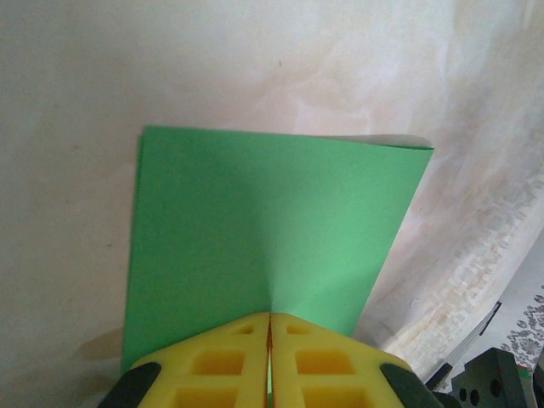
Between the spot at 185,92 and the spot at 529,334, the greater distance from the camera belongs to the spot at 529,334.
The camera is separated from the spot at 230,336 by 7.6 cm.
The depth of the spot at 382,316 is 16.7 cm.
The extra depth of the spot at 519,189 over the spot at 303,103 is 17.5 cm.
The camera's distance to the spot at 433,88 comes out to 9.5 cm.
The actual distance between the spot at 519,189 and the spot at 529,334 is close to 50.2 cm.
